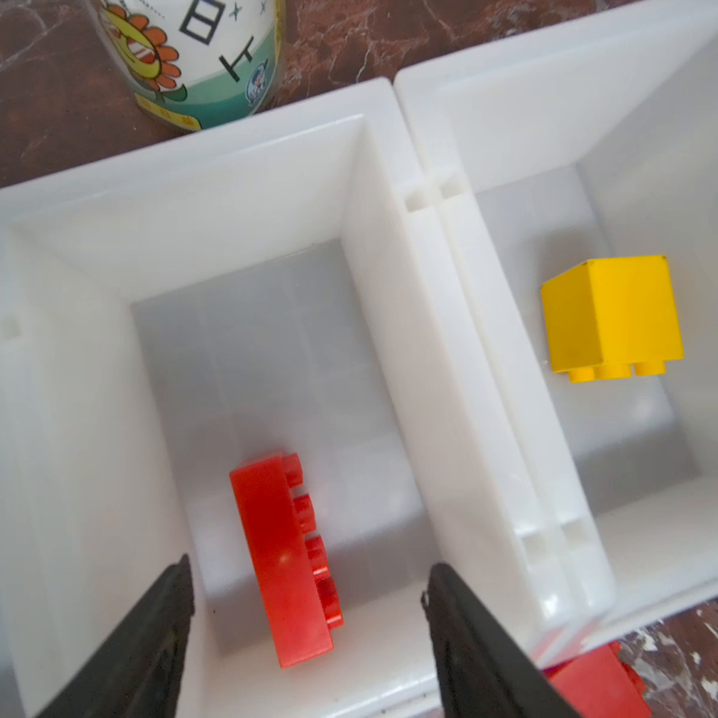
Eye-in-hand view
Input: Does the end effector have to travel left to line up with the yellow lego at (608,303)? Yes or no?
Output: No
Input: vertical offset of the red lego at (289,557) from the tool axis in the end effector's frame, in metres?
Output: 0.033 down
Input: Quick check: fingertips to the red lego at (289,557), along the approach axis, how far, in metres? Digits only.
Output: 0.035
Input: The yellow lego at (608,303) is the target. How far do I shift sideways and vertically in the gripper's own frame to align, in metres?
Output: 0.116 to the right; 0.036 up
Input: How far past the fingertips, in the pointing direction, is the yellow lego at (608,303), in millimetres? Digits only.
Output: 83
